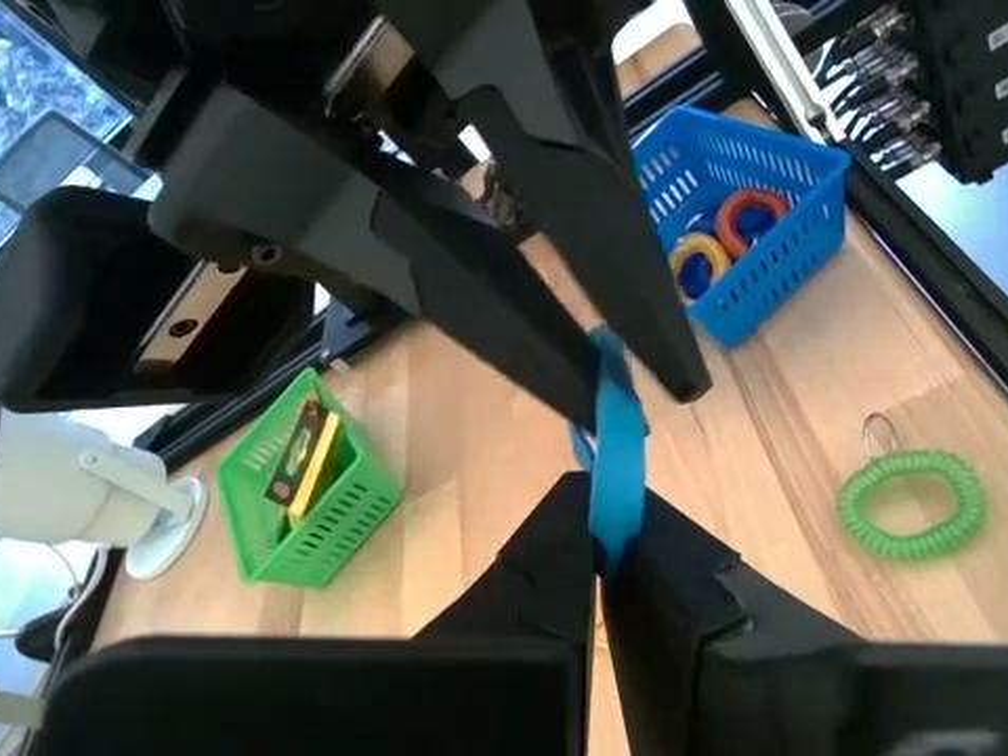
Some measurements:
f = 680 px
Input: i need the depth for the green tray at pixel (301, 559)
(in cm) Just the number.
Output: 44.5
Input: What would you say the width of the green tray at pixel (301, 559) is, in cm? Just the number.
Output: 12.1
